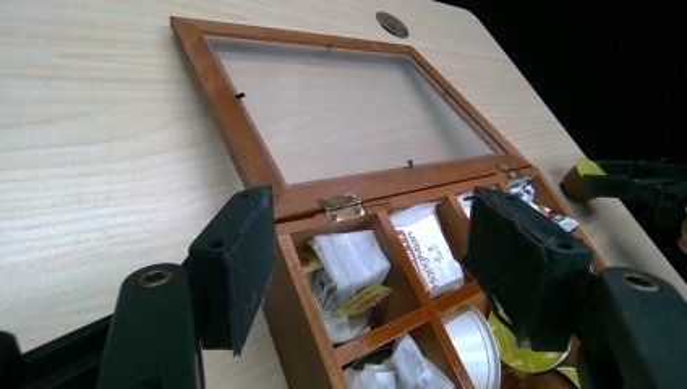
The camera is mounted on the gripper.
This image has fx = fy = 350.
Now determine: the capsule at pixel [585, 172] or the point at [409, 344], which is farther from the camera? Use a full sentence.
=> Comparing how far the capsule at pixel [585, 172] and the point at [409, 344] are from the camera, the farther is the capsule at pixel [585, 172].
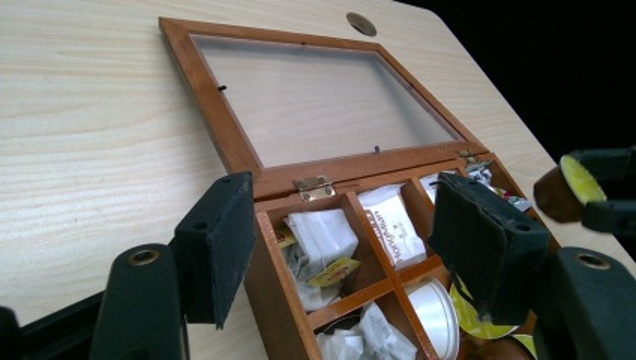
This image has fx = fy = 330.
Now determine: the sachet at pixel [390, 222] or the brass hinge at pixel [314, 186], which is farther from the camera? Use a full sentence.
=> Comparing how far the sachet at pixel [390, 222] and the brass hinge at pixel [314, 186] are from the camera, the farther is the sachet.
